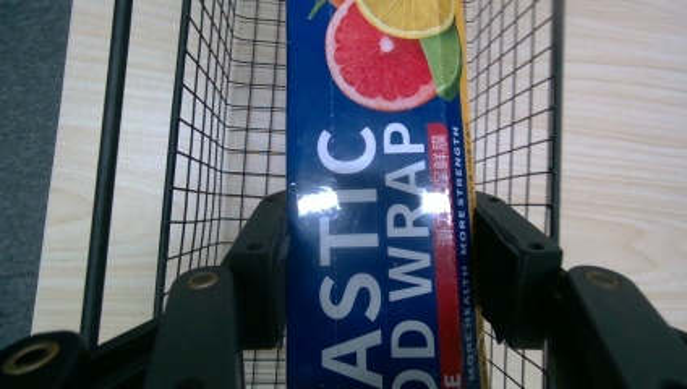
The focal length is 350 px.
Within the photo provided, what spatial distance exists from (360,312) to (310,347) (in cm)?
1.4

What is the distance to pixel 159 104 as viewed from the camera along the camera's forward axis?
195 mm

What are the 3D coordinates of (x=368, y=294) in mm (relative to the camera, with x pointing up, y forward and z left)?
(-22, 77, -6)

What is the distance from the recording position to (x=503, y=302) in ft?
0.241

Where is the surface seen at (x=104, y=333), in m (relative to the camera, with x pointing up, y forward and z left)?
(-0.075, 0.186, 0.127)

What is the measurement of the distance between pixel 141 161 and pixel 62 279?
0.245 ft

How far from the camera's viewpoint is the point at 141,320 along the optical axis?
0.623 feet

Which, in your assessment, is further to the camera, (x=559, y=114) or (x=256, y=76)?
(x=256, y=76)

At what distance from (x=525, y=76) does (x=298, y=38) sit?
192 mm

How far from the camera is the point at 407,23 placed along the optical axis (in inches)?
3.39

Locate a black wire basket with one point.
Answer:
[201,146]

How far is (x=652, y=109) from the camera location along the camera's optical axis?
9.24 inches

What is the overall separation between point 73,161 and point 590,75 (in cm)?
31.8

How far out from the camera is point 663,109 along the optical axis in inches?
9.28

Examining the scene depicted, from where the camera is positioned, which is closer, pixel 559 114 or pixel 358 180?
pixel 358 180

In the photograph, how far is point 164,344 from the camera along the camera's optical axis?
0.166ft

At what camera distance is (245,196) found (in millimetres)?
197

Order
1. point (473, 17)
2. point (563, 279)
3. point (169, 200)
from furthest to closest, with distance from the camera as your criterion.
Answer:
point (473, 17)
point (169, 200)
point (563, 279)
